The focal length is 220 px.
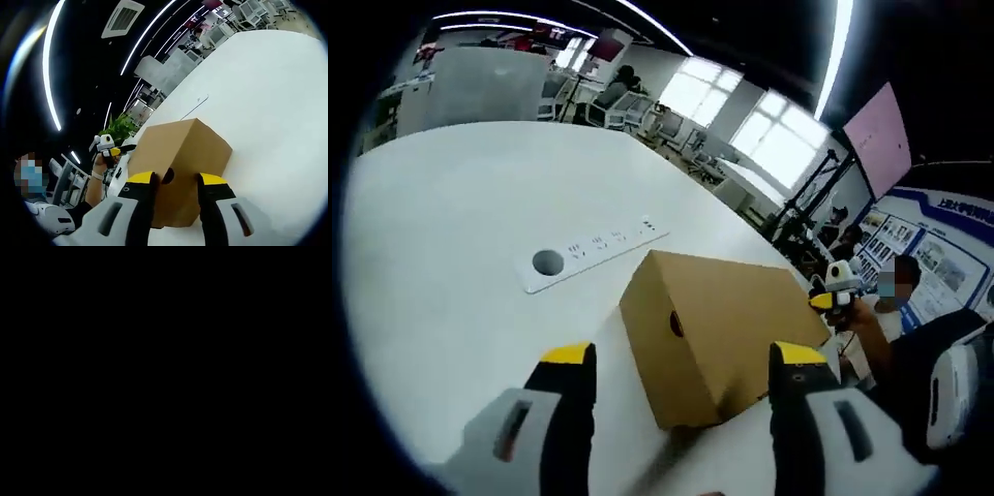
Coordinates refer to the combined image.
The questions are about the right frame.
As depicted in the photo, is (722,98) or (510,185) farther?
(722,98)

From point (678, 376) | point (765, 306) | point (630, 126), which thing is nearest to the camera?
point (678, 376)

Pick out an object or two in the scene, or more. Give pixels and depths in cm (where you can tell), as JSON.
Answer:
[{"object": "white table", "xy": [435, 237]}, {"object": "brown shoe box", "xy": [720, 335], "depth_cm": 16.2}]

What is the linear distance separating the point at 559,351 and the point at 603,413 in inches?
4.05

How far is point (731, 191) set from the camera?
3.002m

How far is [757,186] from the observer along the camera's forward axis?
214.9 centimetres

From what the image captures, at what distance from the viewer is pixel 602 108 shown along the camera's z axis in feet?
6.769

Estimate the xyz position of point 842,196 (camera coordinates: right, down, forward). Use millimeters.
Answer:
(3600, -1163, 3676)

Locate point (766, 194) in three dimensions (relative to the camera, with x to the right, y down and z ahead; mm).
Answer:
(895, -563, 2051)

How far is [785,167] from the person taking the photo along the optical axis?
13.916ft

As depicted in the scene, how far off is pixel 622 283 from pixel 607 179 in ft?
0.933

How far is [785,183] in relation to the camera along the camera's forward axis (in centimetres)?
434.4

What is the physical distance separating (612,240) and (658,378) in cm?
21.2

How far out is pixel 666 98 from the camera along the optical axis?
4774mm

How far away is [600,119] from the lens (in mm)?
2179

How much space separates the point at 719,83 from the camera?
163.34 inches

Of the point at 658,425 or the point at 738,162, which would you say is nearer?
the point at 658,425

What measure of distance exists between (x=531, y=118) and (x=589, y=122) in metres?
2.124
